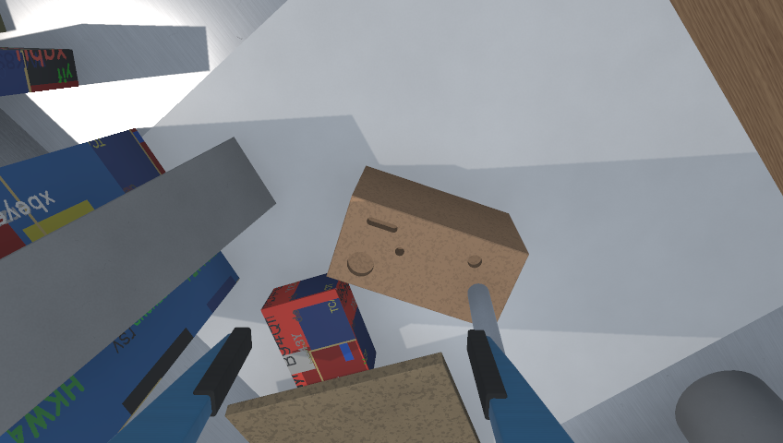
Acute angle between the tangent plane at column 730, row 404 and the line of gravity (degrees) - 0°
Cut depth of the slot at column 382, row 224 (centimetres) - 0.6cm
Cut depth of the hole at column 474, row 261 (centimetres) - 0.4cm
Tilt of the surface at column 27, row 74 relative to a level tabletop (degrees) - 90°
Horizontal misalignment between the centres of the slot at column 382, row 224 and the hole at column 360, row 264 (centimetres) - 2.5cm
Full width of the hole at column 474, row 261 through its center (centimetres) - 0.7cm
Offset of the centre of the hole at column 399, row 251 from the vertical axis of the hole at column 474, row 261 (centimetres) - 3.9cm
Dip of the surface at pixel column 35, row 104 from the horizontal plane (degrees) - 0°
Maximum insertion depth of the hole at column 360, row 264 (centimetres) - 0.4cm
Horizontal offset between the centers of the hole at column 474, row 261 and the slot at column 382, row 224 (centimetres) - 5.1cm
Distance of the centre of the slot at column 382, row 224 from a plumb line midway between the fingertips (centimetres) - 0.3cm
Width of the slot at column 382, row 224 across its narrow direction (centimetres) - 0.4cm
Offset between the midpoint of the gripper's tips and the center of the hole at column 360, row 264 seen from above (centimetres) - 2.8cm
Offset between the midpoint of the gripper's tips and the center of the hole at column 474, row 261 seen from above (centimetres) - 5.0cm
